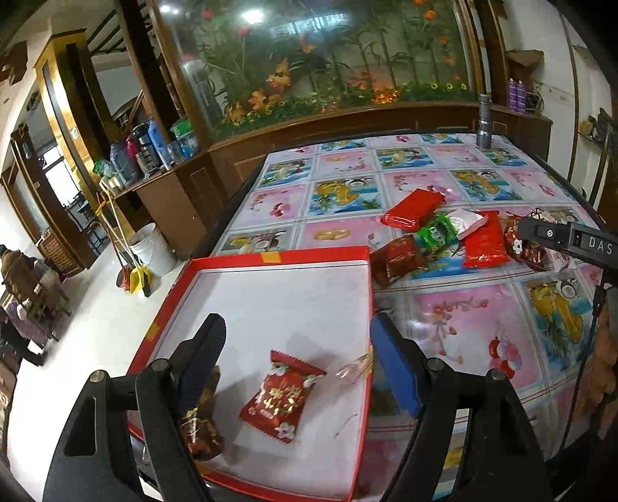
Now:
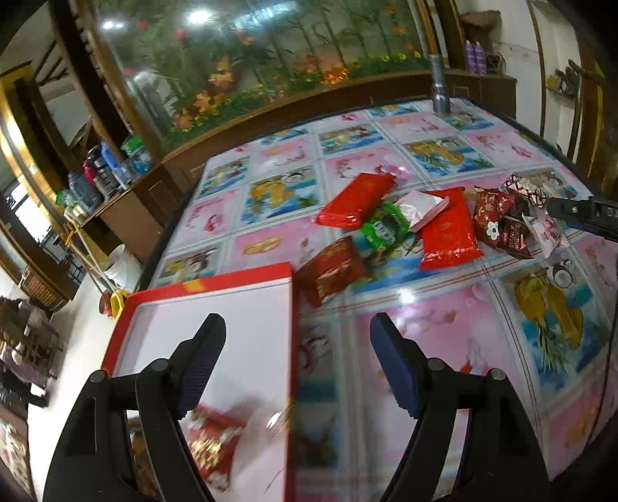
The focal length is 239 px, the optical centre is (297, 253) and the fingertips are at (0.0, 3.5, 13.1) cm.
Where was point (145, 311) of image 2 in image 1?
[206, 277]
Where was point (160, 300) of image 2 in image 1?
[227, 268]
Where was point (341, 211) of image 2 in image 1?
[403, 215]
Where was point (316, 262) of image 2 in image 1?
[386, 250]
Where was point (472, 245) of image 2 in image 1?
[502, 255]
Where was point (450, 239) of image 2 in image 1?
[486, 248]
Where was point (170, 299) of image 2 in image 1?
[239, 268]
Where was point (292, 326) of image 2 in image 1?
[371, 296]
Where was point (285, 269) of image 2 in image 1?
[364, 251]
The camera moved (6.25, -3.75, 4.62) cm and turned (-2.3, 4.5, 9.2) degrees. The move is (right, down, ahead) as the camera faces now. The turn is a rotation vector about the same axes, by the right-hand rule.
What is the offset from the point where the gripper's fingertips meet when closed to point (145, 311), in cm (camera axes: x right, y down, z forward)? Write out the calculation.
Same point in image 1: (206, 277)
Lens distortion: too large to triangulate
Estimated depth ≈ 28.3 cm
Right of the camera ≈ -21.7 cm
Down from the camera ≈ 8.4 cm
From the fingertips = (right, down, depth) - fingertips = (-21.7, 8.4, 28.3) - (0.0, 3.5, 13.1) = (-21.7, 4.9, 15.2) cm
Between the fingers? no
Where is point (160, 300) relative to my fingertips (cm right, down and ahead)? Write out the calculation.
Same point in image 1: (227, 268)
Lens distortion: too large to triangulate
Estimated depth ≈ 28.3 cm
Right of the camera ≈ -18.7 cm
Down from the camera ≈ 6.4 cm
From the fingertips = (right, down, depth) - fingertips = (-18.7, 6.4, 28.3) - (0.0, 3.5, 13.1) = (-18.7, 2.9, 15.2) cm
Between the fingers? no
